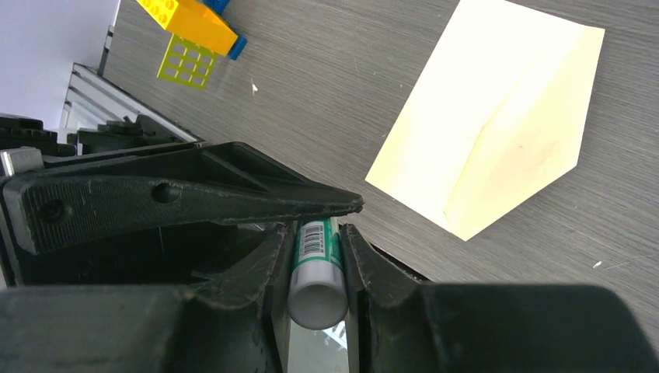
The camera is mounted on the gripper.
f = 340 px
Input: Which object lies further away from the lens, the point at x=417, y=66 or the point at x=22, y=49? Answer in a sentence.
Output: Comparing how far the point at x=417, y=66 and the point at x=22, y=49 are from the camera, the farther is the point at x=22, y=49.
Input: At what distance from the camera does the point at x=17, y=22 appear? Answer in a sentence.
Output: The z-distance from the camera to the point at x=17, y=22 is 53 centimetres.
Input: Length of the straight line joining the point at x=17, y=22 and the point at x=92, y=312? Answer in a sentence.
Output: The actual distance between the point at x=17, y=22 and the point at x=92, y=312 is close to 73 centimetres.
